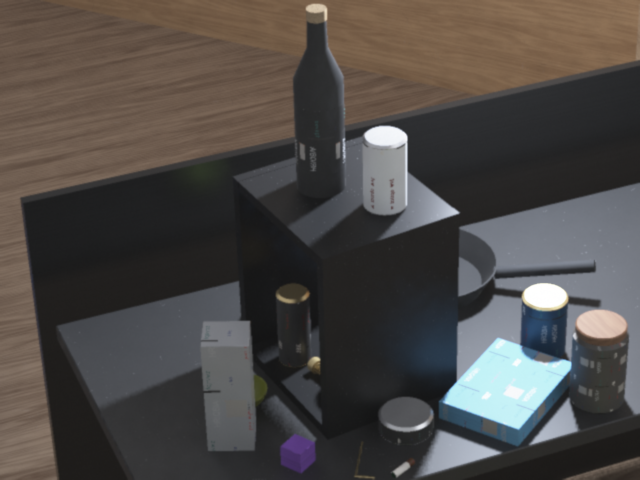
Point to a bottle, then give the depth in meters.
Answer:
[319, 113], 2.777 meters

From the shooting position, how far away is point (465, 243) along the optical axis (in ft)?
10.835

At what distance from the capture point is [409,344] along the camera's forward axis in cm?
288.5

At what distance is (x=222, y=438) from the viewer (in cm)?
286.0

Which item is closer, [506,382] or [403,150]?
[403,150]

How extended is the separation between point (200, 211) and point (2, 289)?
1498mm

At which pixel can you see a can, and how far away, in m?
(405, 421), 2.868 m

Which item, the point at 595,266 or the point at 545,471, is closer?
the point at 595,266

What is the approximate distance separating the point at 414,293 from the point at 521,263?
1.650 ft

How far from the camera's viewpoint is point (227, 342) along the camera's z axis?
277.4cm

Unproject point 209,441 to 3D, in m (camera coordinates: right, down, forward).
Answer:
(-0.169, 0.309, 2.863)

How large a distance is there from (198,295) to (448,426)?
558 mm

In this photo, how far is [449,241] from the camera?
111.24 inches

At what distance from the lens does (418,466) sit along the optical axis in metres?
2.831

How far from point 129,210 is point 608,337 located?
2.884ft

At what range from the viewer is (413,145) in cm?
339.0

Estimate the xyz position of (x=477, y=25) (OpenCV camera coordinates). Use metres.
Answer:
(0.449, -0.612, 5.328)

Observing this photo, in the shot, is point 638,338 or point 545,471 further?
point 545,471

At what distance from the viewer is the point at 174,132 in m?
5.306
